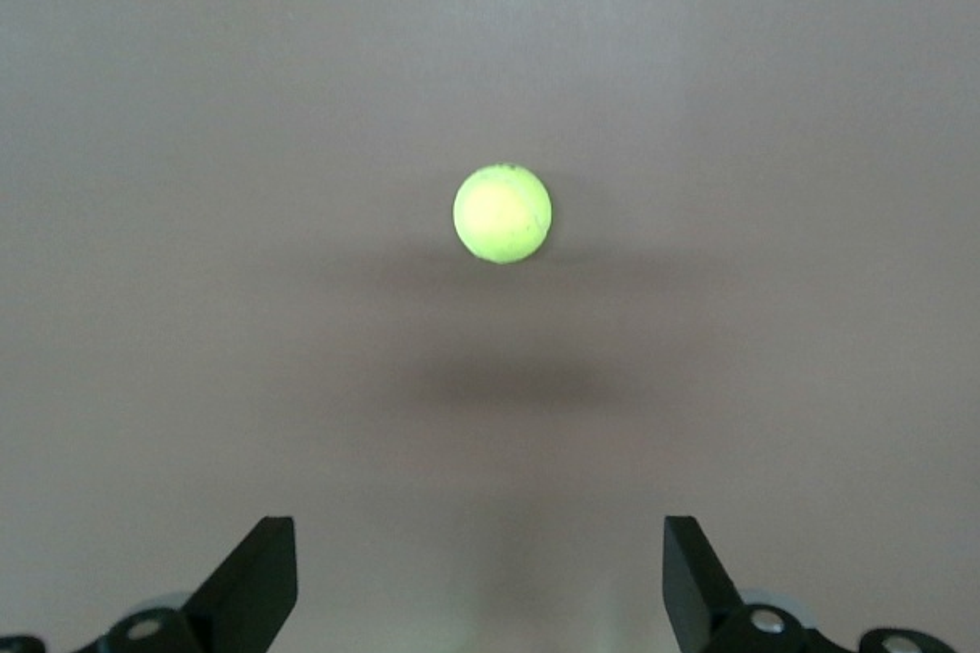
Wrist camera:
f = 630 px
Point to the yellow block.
No yellow block visible.
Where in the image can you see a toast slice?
Not in view.
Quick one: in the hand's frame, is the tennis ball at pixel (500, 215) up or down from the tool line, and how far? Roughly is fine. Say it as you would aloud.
Up nine centimetres.
